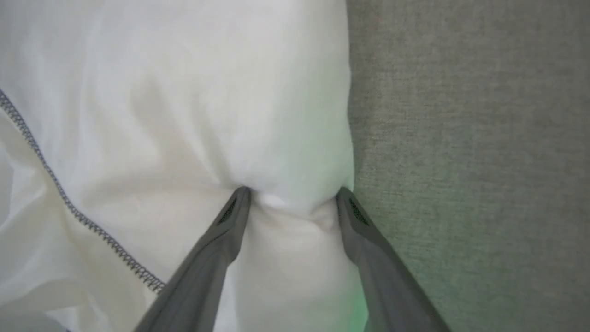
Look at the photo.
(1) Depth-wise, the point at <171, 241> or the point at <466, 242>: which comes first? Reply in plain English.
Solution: When the point at <171, 241> and the point at <466, 242> are compared by distance to the camera, the closer is the point at <466, 242>.
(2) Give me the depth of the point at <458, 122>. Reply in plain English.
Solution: Looking through the camera, the point at <458, 122> is about 3.5 inches away.
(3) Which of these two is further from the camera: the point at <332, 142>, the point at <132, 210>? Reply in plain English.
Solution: Given the point at <332, 142> and the point at <132, 210>, the farther one from the lens is the point at <132, 210>.
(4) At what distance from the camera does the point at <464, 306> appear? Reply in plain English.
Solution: The depth of the point at <464, 306> is 3.3 inches.
